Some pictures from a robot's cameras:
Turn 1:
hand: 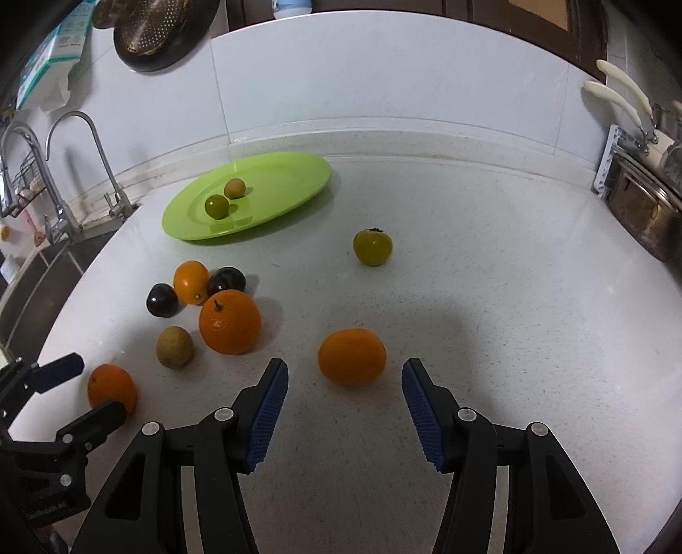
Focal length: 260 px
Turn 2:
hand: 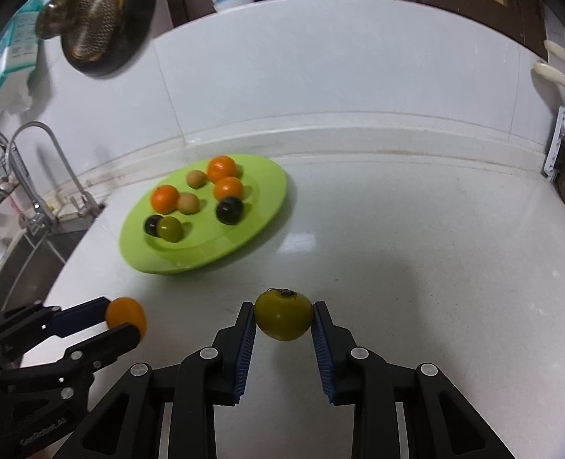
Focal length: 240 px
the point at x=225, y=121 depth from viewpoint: 34.0cm
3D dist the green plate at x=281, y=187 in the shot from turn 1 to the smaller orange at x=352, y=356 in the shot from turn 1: 24.7cm
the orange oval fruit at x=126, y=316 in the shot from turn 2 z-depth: 12.5cm
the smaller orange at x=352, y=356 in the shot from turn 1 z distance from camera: 12.6cm
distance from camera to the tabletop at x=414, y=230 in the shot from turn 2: 21.0cm
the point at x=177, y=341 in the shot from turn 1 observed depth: 14.1cm
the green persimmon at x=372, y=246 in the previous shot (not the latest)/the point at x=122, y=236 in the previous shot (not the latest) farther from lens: The point at x=122, y=236 in the previous shot (not the latest)
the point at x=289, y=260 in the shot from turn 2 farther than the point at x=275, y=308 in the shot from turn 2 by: 10.3cm
